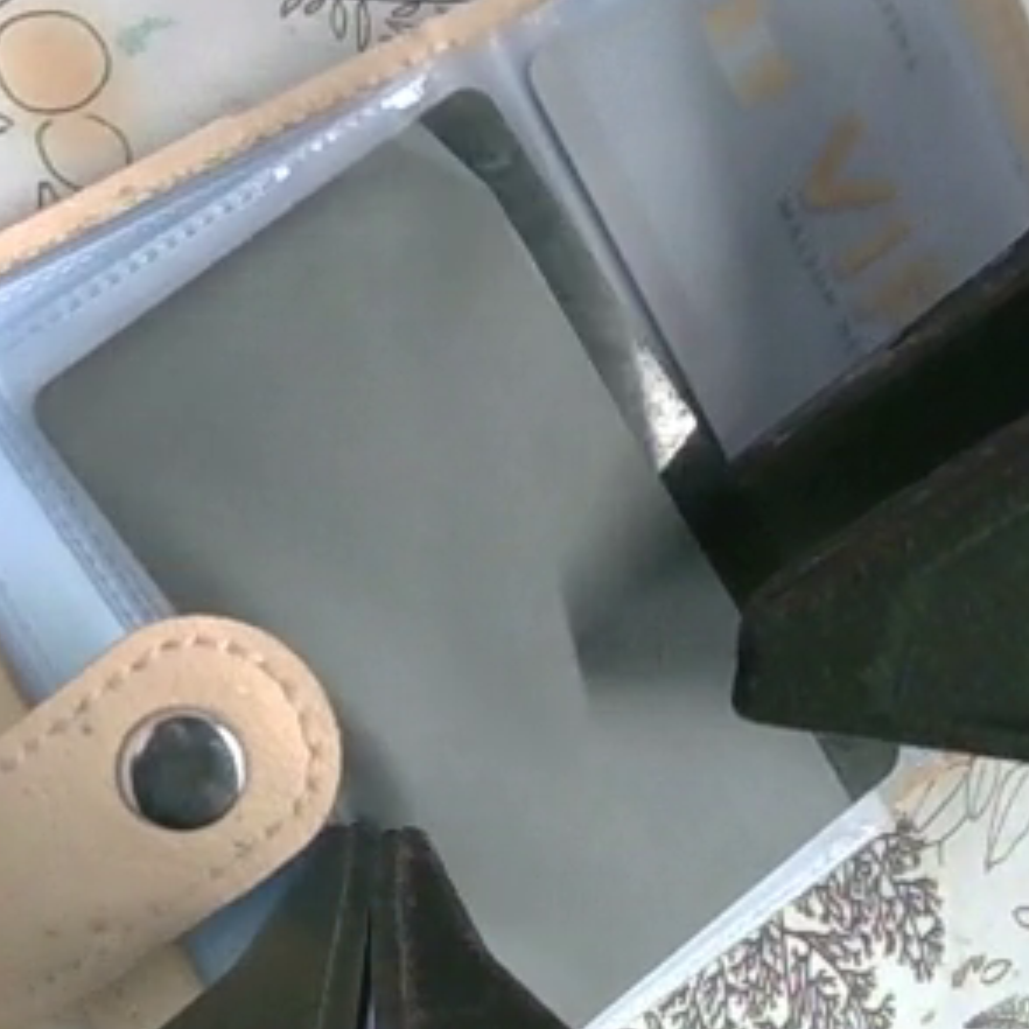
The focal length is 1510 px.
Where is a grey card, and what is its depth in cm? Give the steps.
Location: (344, 442)
Edge pixels: (228, 260), (707, 920)
Size in the image = sqrt((707 - 228)^2 + (920 - 260)^2) = 816 px
Real size: about 8.9 cm
Distance from the camera = focal length * real size / size in the image = 1510 * 8.9 / 816 = 16.5 cm
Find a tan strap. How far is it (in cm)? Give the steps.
Location: (36, 883)
Edge pixels: (39, 707), (198, 921)
Size in the image = sqrt((198 - 39)^2 + (921 - 707)^2) = 267 px
Real size: about 2.3 cm
Distance from the camera = focal length * real size / size in the image = 1510 * 2.3 / 267 = 13.0 cm
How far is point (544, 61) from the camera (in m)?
0.16
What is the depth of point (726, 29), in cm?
17.1
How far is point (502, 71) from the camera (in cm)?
16.4
